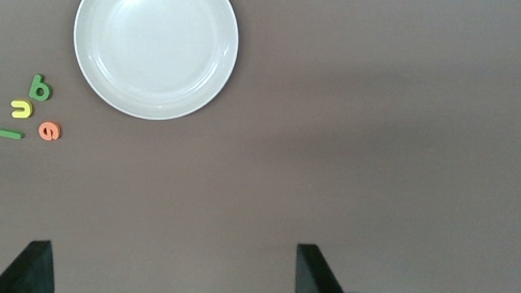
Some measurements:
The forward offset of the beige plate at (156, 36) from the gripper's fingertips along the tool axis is 37.0 centimetres.
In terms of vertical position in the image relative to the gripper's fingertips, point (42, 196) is further up.
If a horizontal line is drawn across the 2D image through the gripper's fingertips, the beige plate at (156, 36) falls above it.
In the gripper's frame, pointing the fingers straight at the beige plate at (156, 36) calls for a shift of 4.7 centimetres left and 9.9 centimetres up.
